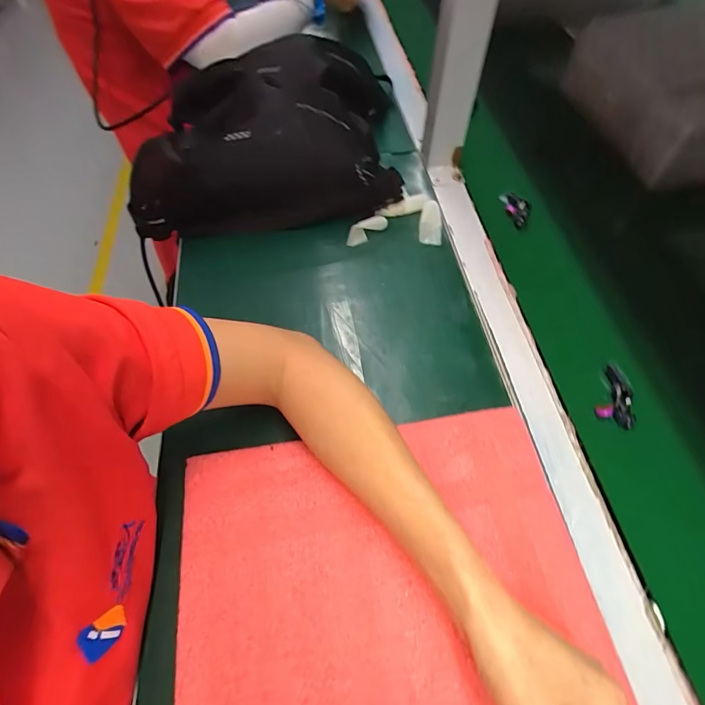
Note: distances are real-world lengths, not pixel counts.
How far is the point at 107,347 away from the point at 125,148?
0.92 meters

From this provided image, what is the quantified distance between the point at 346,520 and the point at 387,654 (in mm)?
83

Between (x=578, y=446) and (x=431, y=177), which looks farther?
(x=431, y=177)

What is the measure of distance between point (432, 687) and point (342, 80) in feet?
2.05

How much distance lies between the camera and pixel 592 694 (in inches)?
8.04

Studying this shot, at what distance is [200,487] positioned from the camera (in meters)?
0.32

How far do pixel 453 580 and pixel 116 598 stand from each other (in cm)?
19.0

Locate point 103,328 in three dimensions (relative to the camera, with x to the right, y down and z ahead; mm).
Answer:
(-128, -12, 214)

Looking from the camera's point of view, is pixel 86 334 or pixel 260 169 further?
pixel 260 169

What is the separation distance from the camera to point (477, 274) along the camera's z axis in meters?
0.43

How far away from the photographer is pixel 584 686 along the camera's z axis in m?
0.20

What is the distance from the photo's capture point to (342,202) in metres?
0.48

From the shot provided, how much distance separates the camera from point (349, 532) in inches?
11.79

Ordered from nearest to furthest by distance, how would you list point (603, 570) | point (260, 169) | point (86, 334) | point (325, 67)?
point (86, 334)
point (603, 570)
point (260, 169)
point (325, 67)

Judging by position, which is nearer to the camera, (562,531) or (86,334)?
(86,334)

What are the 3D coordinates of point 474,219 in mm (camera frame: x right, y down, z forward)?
(142, -155, 487)

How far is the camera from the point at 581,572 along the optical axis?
0.28 metres

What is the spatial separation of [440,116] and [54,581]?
517 millimetres

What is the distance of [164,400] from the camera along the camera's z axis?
9.81 inches

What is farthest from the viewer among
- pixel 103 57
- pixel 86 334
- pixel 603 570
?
pixel 103 57

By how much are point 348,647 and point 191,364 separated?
0.20m

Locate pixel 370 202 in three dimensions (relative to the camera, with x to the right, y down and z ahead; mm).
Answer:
(21, -174, 485)

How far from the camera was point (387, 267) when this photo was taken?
0.45 m
